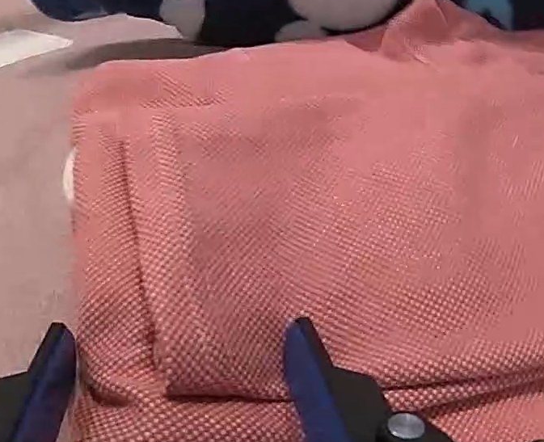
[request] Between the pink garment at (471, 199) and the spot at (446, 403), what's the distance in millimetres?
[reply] 62 millimeters
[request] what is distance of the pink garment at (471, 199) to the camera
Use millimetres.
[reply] 140 millimeters
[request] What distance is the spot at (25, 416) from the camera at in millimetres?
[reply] 74 millimeters
